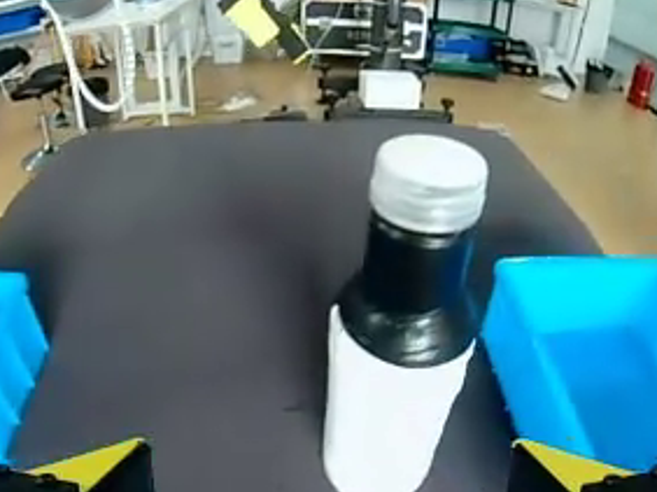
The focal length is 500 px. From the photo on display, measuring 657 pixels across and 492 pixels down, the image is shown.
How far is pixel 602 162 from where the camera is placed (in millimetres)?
2559

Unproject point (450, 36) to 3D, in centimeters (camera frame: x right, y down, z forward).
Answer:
(98.5, -174.6, 372.7)

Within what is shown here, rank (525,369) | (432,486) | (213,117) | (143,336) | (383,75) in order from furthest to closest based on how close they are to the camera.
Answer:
(213,117) > (383,75) > (143,336) > (525,369) > (432,486)

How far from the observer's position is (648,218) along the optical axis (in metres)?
2.07

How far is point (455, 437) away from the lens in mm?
293

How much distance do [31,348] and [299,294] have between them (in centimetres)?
21.9

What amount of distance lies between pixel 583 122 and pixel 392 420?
353.6cm

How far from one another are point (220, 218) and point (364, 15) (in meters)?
3.36

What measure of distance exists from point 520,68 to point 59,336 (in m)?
4.36

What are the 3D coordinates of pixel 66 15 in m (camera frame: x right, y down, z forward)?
(-0.325, -0.289, 0.500)

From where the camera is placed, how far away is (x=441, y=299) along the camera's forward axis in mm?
181

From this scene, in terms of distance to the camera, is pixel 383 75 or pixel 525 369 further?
pixel 383 75

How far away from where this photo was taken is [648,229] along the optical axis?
6.536ft

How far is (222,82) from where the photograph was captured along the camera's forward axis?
3.36m

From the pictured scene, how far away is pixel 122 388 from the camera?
31.5 centimetres

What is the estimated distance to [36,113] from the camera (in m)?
2.88

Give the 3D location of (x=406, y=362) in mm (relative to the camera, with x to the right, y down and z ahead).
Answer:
(30, 45, 185)

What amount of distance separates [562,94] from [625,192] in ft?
5.29

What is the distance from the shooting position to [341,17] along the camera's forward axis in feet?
11.24

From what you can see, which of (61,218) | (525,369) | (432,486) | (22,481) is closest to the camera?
(22,481)

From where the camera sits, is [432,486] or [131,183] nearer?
[432,486]

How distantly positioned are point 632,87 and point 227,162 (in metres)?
4.38

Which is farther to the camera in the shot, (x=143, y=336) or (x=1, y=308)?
(x=143, y=336)
